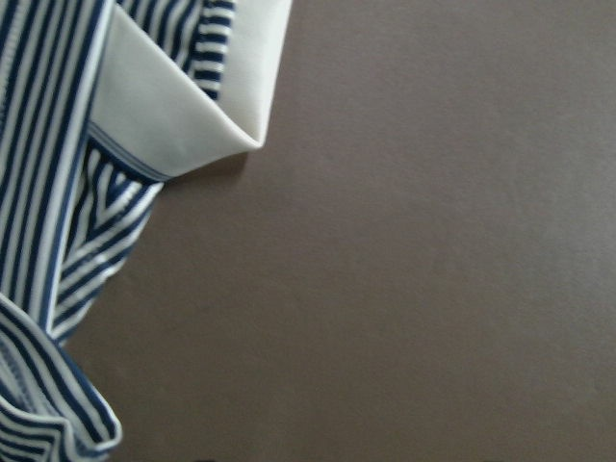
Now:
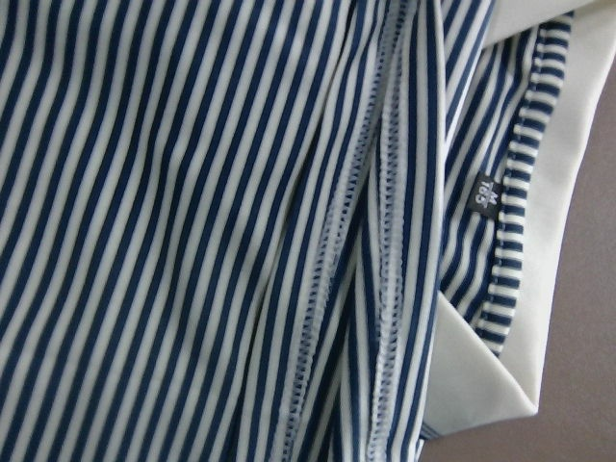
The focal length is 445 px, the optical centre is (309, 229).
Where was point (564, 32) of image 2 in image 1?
out of view
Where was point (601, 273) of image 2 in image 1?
[344, 28]
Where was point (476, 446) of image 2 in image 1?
[218, 198]
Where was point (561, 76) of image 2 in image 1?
out of view
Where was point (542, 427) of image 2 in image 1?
[291, 181]
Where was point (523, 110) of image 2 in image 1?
out of view
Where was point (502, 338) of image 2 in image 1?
[217, 77]
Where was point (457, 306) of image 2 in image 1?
[173, 53]
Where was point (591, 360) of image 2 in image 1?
[341, 115]
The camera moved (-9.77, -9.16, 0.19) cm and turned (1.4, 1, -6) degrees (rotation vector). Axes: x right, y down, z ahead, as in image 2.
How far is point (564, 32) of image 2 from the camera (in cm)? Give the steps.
Same point in image 1: out of view, so can't triangulate
Depth by eye ~ 16.7 cm
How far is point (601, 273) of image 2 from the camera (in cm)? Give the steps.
Same point in image 1: (344, 28)
Lens distortion: small
Corrected for the turn = (344, 28) rotated by (-1.4, -1, 6) degrees = (356, 46)
Shift in x = 356 - 601 = -245 px
Pixels from centre = 356 - 309 = 47 px
Depth = (focal length * move right - pixels from centre * move ahead) / shift = (445 * (-9.77) - 47 * 0.19) / (-245) = (-4347.65 - 8.93) / (-245) = -4356.58 / (-245) = 17.8 cm
